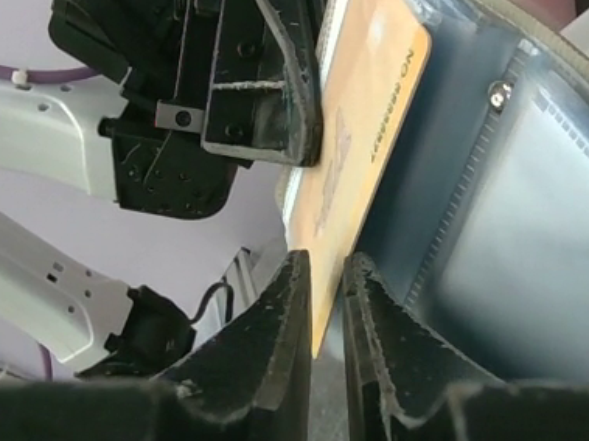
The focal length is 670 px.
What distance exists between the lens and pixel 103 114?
1.188 ft

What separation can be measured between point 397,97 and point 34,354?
866mm

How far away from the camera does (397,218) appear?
13.8 cm

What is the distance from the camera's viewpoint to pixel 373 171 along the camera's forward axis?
13.5 cm

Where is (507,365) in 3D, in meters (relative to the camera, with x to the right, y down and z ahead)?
(0.037, 0.025, 0.115)

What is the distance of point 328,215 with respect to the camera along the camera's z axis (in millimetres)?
163

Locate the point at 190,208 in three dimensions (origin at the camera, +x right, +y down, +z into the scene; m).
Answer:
(-0.057, -0.007, 0.378)

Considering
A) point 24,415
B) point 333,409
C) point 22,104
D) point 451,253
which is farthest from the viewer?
point 333,409

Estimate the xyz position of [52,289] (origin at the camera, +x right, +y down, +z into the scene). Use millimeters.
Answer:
(-177, 50, 506)

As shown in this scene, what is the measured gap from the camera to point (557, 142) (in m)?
0.098

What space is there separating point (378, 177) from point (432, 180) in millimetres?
11

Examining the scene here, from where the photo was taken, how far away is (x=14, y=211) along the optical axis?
834 mm

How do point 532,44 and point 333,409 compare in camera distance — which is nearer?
point 532,44

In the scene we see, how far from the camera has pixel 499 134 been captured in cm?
11.1

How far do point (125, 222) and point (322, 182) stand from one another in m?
0.727

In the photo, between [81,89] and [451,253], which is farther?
[81,89]

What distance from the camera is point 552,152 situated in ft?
0.324

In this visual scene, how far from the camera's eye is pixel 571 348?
3.94 inches

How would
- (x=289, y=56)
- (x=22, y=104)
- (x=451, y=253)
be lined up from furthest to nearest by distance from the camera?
(x=22, y=104)
(x=289, y=56)
(x=451, y=253)

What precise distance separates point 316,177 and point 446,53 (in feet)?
0.218

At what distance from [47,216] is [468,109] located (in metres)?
0.798

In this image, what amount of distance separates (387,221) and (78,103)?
0.878 ft
